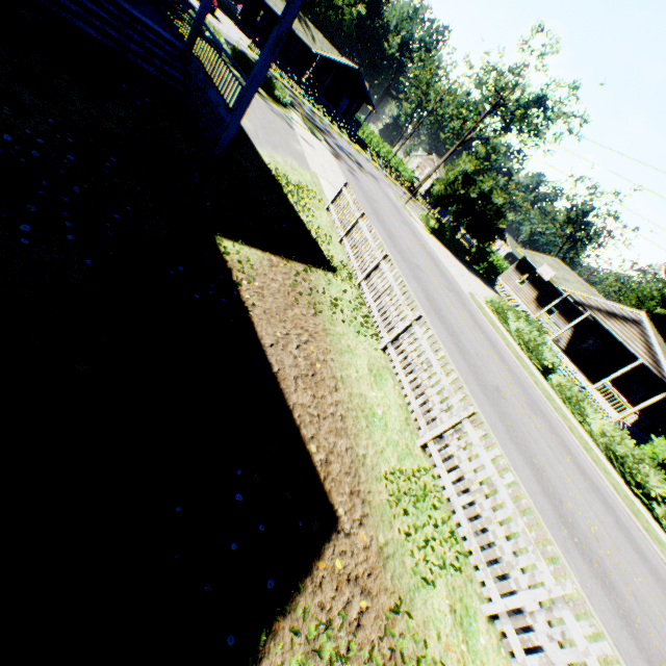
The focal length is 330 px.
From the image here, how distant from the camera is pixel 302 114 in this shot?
90.0ft

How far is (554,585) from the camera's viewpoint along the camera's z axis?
4.16 m

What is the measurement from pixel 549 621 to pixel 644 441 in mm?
33236

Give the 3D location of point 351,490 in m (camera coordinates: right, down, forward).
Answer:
(0.25, 2.15, 4.54)

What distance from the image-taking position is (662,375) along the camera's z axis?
72.1ft

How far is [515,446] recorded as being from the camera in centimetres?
968

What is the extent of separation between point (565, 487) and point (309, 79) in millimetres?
58981

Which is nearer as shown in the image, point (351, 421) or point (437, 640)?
point (437, 640)

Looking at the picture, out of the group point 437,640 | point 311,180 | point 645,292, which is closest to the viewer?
point 437,640

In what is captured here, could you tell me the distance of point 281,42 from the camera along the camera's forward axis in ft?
26.0

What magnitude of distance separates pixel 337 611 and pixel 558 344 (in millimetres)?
35163

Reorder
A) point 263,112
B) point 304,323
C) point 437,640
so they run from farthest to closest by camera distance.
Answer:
point 263,112 > point 304,323 > point 437,640

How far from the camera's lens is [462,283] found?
78.8 feet

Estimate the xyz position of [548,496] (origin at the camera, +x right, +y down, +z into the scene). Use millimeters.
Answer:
(5740, 4357, 8852)

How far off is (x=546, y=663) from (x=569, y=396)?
59.0 feet

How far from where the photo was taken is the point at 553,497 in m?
8.98

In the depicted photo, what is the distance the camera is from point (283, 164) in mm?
13516

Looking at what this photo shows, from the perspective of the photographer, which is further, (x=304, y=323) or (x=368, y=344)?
(x=368, y=344)

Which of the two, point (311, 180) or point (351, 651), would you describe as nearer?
point (351, 651)

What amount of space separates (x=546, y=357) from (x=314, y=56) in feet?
171

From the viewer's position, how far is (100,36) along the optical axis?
352 inches

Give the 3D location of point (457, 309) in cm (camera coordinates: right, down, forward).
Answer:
(637, -120, 1706)

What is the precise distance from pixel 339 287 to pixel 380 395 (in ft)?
11.3
